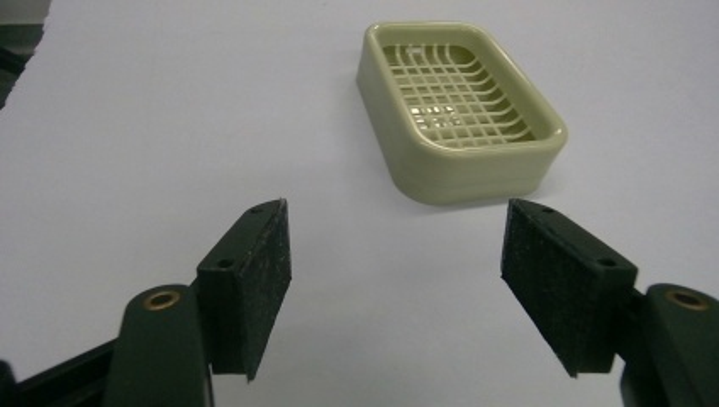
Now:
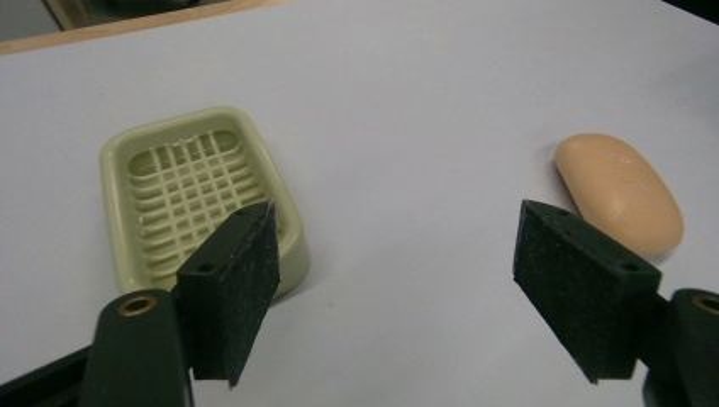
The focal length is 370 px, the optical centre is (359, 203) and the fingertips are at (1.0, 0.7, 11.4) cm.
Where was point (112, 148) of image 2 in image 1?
[374, 32]
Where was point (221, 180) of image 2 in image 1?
[460, 86]
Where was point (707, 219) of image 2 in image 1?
out of view
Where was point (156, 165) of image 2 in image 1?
[399, 60]
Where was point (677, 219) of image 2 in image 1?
out of view
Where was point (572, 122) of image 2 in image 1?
out of view
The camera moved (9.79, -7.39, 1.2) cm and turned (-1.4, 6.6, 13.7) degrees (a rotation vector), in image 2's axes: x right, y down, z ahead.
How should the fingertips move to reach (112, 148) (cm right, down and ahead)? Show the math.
In image 1: (374, 32)
Lens distortion: small
Without the rotation = (374, 32) rotated by (1.4, -6.6, -13.7) degrees = (289, 26)
Shift in x = 289 - 112 = 177 px
Pixels from centre = 289 - 359 = -70 px
Depth = (focal length * move right - pixels from centre * move ahead) / shift = (370 * 9.79 - (-70) * 1.2) / 177 = (3622.3 - (-84)) / 177 = 3706.3 / 177 = 20.9 cm
Right of the camera ~ -14.1 cm
Down from the camera ~ -3.2 cm
Offset = (right, down, depth) - fingertips = (-14.1, -3.2, 20.9) - (1.0, 0.7, 11.4) = (-15.1, -3.9, 9.5) cm
Between the fingers? no
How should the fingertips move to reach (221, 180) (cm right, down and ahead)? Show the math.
In image 1: (460, 86)
Lens distortion: small
Without the rotation = (460, 86) rotated by (1.4, -6.6, -13.7) degrees = (385, 63)
Shift in x = 385 - 221 = 164 px
Pixels from centre = 385 - 359 = 26 px
Depth = (focal length * move right - pixels from centre * move ahead) / shift = (370 * 9.79 - 26 * 1.2) / 164 = (3622.3 - 31.2) / 164 = 3591.1 / 164 = 21.9 cm
Right of the camera = (x - centre x) * depth / focal length = (221 - 359) * 21.9 / 370 = -8.2 cm
Down from the camera = (y - centre y) * depth / focal length = (180 - 203) * 21.9 / 370 = -1.4 cm
Offset = (right, down, depth) - fingertips = (-8.2, -1.4, 21.9) - (1.0, 0.7, 11.4) = (-9.2, -2.1, 10.5) cm
Between the fingers? no
